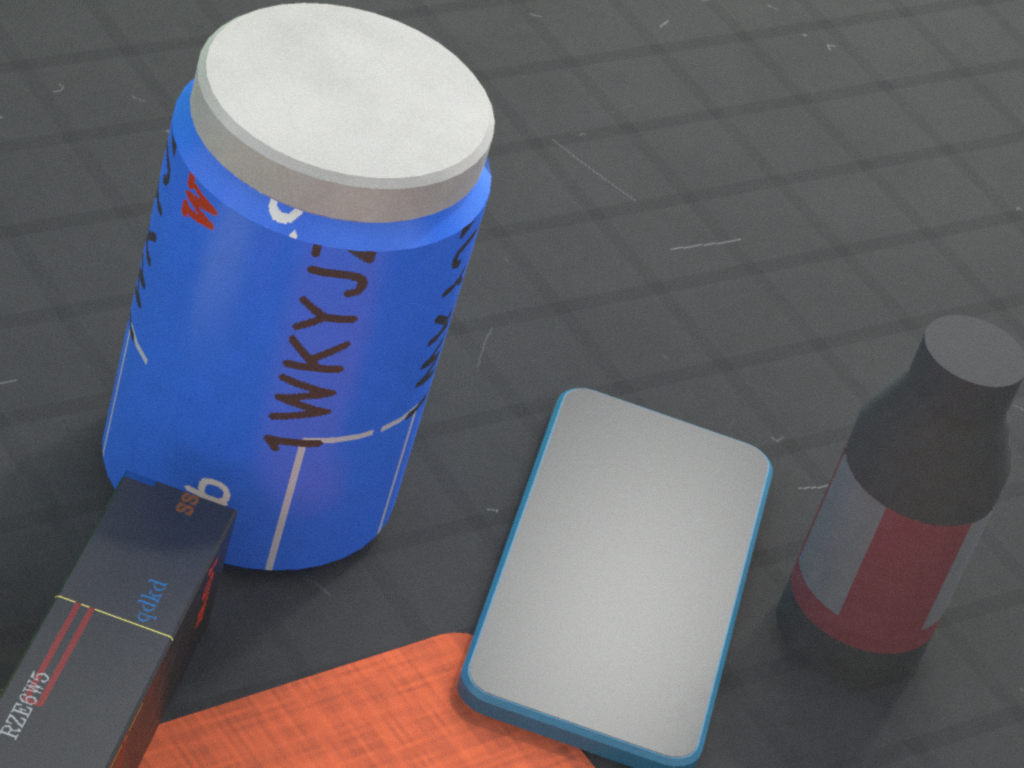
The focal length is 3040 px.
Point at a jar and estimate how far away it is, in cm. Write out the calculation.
Location: (301, 276)
Endpoints: (228, 564), (366, 11)
Size in the image = √((366 − 228)² + (564 − 11)²) = 570 px
Actual size ≈ 16.1 cm
Depth = focal length × actual size ÷ size in the image = 3040 × 16.1 ÷ 570 = 85.9 cm
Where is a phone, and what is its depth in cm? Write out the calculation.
Location: (619, 583)
Endpoints: (507, 541), (734, 621)
Size in the image = √((734 − 507)² + (621 − 541)²) = 241 px
Actual size ≈ 7.1 cm
Depth = focal length × actual size ÷ size in the image = 3040 × 7.1 ÷ 241 = 89.6 cm
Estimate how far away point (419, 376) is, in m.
0.844
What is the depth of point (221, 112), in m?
0.789
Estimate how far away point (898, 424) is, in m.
0.849
